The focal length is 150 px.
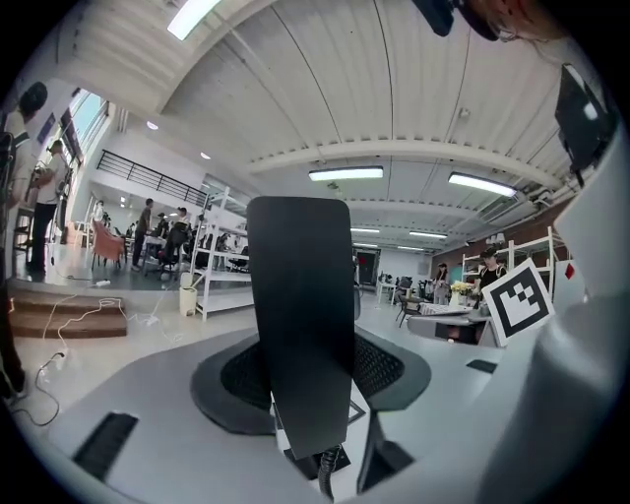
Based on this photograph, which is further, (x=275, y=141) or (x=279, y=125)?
(x=275, y=141)

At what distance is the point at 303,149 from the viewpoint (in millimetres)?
2125

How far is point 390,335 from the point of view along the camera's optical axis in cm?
234.6

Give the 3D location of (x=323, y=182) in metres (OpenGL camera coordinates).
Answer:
(0.293, 1.558, -3.077)

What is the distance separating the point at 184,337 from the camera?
4.057 feet

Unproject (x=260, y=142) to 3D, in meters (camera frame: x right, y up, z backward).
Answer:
(-0.816, 1.832, -2.046)

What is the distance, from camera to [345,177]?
2.14 meters

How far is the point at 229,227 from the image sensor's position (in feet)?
6.92

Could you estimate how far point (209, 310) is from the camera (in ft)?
5.92

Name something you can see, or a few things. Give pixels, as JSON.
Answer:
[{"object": "handset", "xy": [300, 326]}]

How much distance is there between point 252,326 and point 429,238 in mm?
5794

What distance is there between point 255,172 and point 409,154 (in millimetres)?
2673

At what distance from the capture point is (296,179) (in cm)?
309.6

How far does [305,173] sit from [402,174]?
73.11 inches

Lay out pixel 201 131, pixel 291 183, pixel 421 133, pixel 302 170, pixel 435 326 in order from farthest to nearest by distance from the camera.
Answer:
pixel 291 183 → pixel 302 170 → pixel 201 131 → pixel 421 133 → pixel 435 326

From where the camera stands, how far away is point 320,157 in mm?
2002

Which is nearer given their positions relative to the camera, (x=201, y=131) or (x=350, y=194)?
(x=201, y=131)

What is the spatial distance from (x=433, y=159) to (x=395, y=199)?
1485 millimetres
